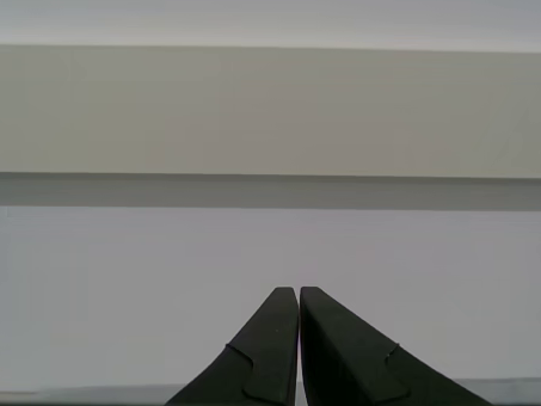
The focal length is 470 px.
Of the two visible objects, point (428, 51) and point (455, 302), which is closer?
point (428, 51)

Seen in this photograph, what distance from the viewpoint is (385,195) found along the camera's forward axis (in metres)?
0.54

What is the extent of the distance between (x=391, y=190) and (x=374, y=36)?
0.546 ft

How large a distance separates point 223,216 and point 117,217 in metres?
0.12

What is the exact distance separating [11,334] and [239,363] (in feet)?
1.94

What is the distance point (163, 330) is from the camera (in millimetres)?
562

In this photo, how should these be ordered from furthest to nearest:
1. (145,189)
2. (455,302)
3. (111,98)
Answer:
(455,302)
(145,189)
(111,98)

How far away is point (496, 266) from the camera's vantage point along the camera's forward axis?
575 mm

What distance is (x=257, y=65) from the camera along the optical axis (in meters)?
0.45

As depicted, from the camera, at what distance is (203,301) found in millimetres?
557

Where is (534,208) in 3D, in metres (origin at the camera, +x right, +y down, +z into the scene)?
(0.308, 0.007, 0.558)

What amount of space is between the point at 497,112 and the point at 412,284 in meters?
0.22

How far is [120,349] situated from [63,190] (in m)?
0.21

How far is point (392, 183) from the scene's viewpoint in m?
0.54

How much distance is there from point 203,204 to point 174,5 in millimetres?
205

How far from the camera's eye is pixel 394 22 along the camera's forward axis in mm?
475

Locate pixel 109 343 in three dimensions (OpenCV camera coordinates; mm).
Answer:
(-200, 174, 562)

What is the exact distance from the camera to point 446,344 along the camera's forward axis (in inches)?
23.53

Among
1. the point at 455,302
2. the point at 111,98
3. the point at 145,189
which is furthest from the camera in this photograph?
the point at 455,302

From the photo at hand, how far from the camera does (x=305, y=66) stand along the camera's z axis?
0.45 meters

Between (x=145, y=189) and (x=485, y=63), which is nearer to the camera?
(x=485, y=63)

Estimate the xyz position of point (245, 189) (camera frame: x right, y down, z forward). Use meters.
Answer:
(-0.029, -0.015, 0.526)

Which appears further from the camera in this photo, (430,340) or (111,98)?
(430,340)
